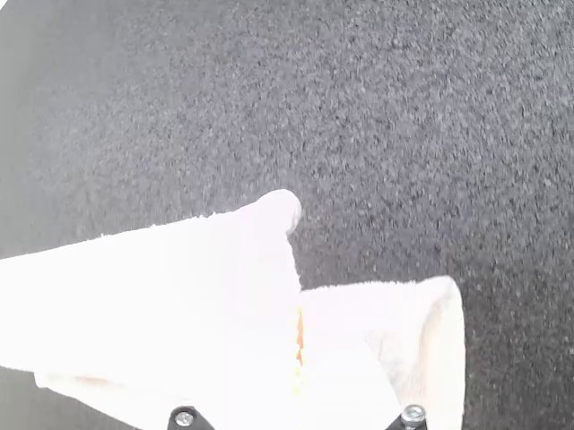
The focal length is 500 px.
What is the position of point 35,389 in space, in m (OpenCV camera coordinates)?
(-0.299, 0.191, 0.468)

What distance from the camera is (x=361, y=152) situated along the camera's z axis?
240 millimetres

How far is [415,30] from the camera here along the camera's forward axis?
0.224m

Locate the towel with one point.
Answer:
(179, 278)

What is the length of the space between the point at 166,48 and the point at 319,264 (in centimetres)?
20.4

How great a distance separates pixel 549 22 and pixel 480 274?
0.124 m

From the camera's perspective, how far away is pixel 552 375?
178 mm

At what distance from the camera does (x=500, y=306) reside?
19.6cm

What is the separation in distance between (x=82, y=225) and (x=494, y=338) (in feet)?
1.103

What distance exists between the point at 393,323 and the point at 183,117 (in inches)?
7.73

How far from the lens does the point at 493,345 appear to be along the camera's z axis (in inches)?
7.74

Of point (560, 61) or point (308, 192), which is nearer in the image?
point (560, 61)

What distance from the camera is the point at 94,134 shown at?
0.389 m

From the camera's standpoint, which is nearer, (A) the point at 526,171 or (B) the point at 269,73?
(A) the point at 526,171

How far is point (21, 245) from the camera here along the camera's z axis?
48.4 cm

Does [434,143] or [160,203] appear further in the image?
[160,203]

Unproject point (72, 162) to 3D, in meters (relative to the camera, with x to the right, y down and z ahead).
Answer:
(-0.203, -0.057, 0.411)

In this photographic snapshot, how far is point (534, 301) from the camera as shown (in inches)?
7.36
